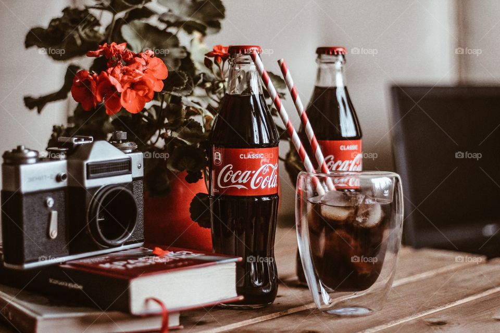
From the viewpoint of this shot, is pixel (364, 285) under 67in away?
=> yes
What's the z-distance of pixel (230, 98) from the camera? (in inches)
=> ~30.4in
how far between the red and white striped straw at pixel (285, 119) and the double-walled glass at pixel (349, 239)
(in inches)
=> ~4.8in
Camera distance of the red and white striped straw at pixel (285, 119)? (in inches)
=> ~29.6in
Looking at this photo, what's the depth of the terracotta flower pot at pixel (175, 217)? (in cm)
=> ~82.9cm
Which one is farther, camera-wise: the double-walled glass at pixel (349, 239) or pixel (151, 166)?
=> pixel (151, 166)
